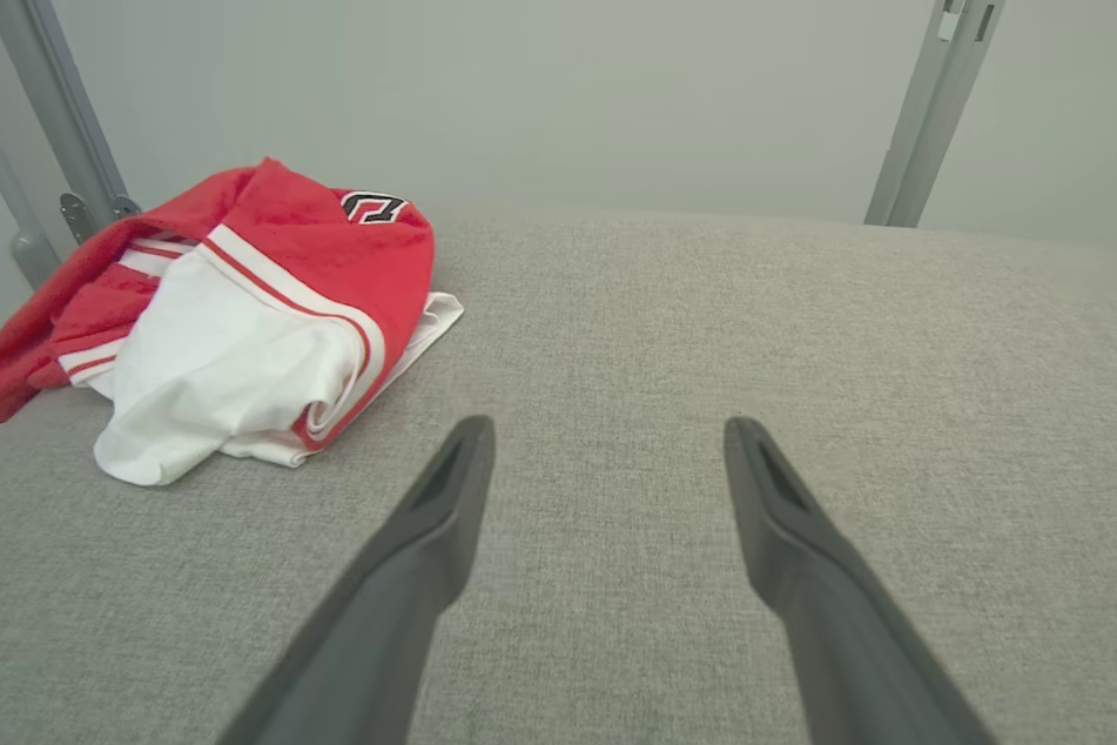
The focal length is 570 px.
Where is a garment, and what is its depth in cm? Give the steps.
Pixel: (228, 313)
Edge pixels: (95, 451), (362, 192)
Apparent span = sqrt((362 - 95)^2 + (451 - 192)^2) = 372 px
True span ≈ 17.5 cm
Distance from the camera = focal length * true span / apparent span = 570 * 17.5 / 372 = 26.8 cm
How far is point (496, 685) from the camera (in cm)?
16.1
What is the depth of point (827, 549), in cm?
7.3
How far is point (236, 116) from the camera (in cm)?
67.6
